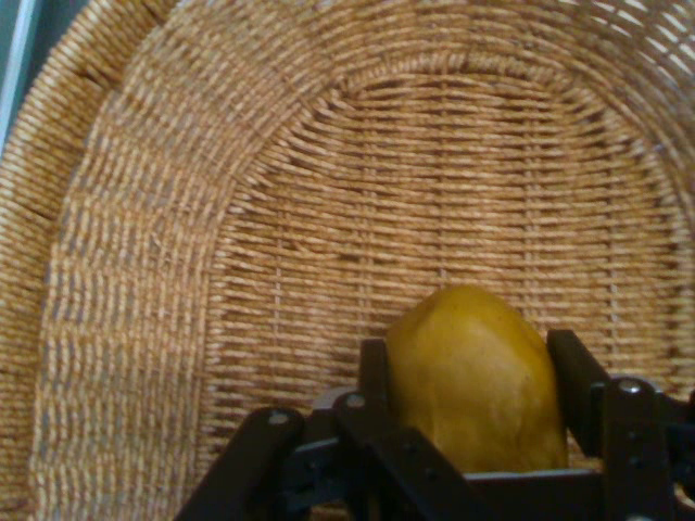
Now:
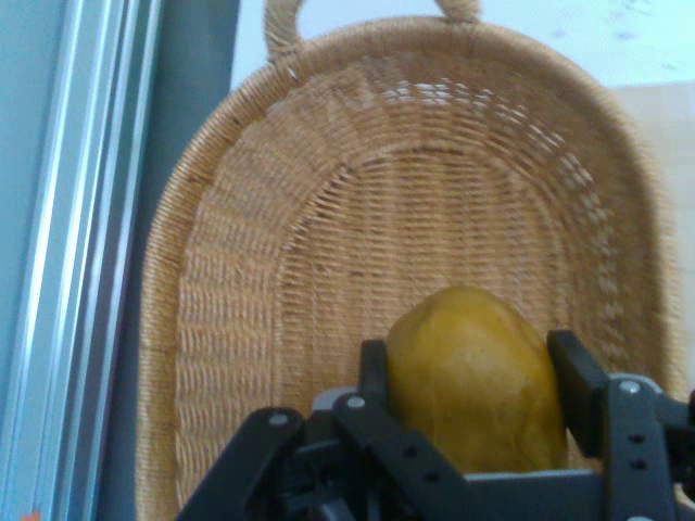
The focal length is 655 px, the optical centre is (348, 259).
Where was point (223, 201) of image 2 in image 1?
[136, 122]
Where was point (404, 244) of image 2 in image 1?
[429, 216]
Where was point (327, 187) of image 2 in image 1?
[308, 119]
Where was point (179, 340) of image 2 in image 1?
[44, 352]
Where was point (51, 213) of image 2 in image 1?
out of view
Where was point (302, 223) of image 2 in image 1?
[264, 173]
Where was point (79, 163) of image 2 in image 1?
out of view
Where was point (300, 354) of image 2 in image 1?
[248, 380]
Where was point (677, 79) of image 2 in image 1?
out of view
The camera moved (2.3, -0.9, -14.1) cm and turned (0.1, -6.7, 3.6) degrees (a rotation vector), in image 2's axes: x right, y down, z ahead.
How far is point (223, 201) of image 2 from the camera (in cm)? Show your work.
Same point in image 1: (136, 122)
Lens distortion: small
With the camera's turn undone = (136, 122) rotated by (-0.1, 6.7, -3.6) degrees = (210, 138)
Shift in y = 138 − 201 = -63 px
Pixels from centre = 138 − 259 = -121 px
Depth = (focal length × move down − pixels from centre × move ahead) / shift = (655 × (-0.9) − (-121) × (-14.1)) / (-63) = (-589.5 − 1706.1) / (-63) = -2295.6 / (-63) = 36.4 cm
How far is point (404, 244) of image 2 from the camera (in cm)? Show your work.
Same point in image 1: (429, 216)
Lens distortion: small
With the camera's turn undone = (429, 216) rotated by (-0.1, 6.7, -3.6) degrees = (505, 209)
Shift in x = 505 − 404 = 101 px
Pixels from centre = 505 − 348 = 157 px
Depth = (focal length × move right − pixels from centre × move ahead) / shift = (655 × 2.3 − 157 × (-14.1)) / 101 = (1506.5 − (-2213.7)) / 101 = 3720.2 / 101 = 36.8 cm
